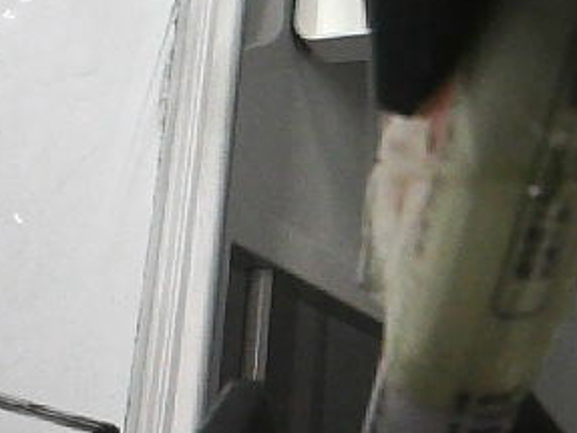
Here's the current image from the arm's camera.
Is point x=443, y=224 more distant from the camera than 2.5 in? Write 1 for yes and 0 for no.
1
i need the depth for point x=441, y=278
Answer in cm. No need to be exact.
9 cm
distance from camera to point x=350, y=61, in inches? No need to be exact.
18 in
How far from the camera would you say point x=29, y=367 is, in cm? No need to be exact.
26 cm
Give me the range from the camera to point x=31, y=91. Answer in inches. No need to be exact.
11 in
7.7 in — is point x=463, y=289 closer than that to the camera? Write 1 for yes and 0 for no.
1
